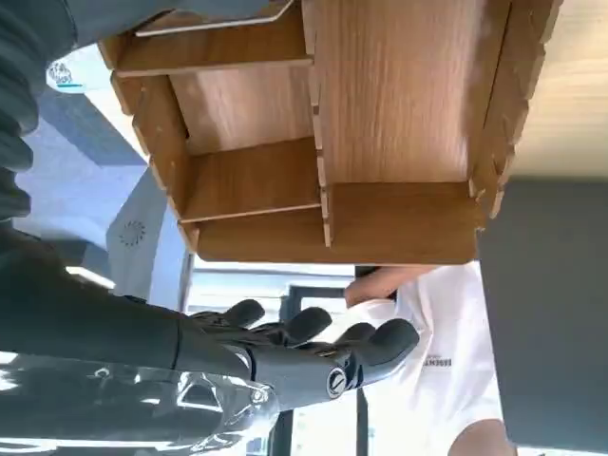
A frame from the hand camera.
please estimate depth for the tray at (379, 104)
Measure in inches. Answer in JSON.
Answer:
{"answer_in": 9.9}
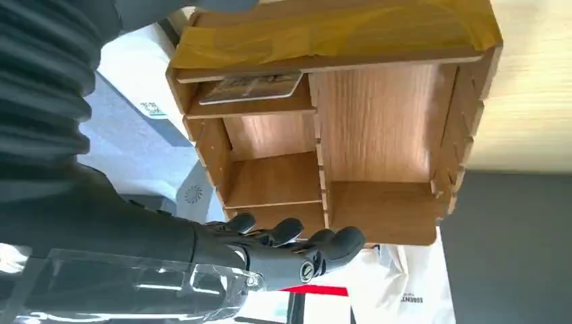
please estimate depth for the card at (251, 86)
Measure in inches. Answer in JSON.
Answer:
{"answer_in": 6.9}
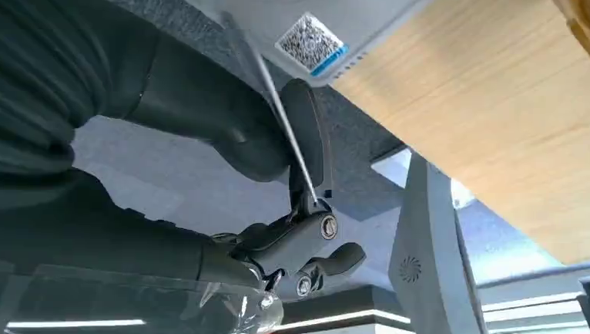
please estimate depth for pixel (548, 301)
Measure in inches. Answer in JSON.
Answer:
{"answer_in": 108.7}
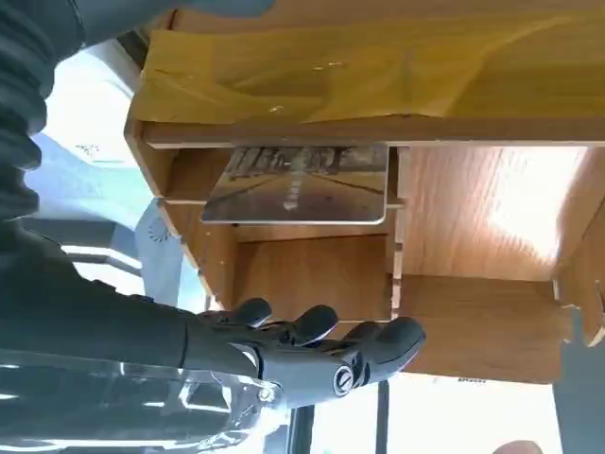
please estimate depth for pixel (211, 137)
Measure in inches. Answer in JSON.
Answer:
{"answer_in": 5.8}
